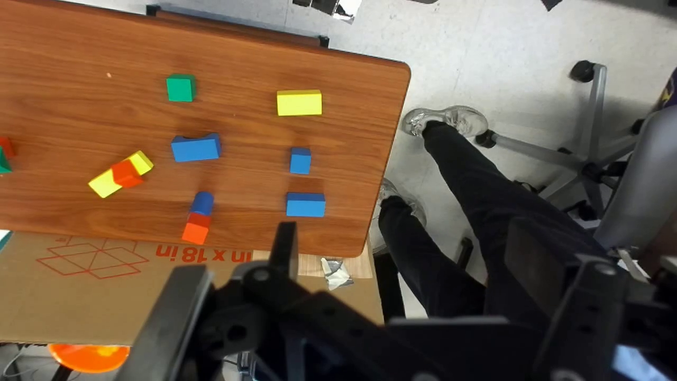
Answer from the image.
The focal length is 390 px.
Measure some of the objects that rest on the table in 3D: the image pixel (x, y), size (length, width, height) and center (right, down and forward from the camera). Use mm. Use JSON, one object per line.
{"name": "green block", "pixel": [180, 87], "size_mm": [32, 30, 30], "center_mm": [-202, -136, 507]}
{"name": "blue rectangular block", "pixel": [300, 159], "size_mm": [31, 29, 29], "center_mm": [-57, -46, 573]}
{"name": "blue rectangular block", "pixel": [202, 204], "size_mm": [27, 17, 54], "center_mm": [-199, 16, 573]}

